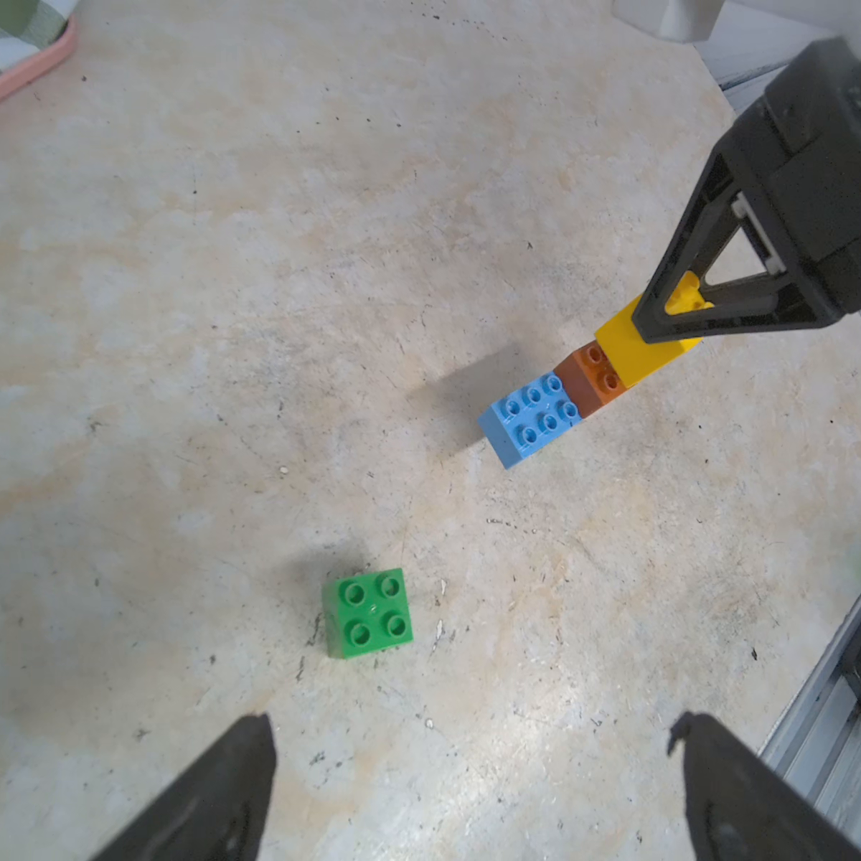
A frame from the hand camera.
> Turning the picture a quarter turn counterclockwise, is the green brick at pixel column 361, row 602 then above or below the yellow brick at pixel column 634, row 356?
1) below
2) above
1
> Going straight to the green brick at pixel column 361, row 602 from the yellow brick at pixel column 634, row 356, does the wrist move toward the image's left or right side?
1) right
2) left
2
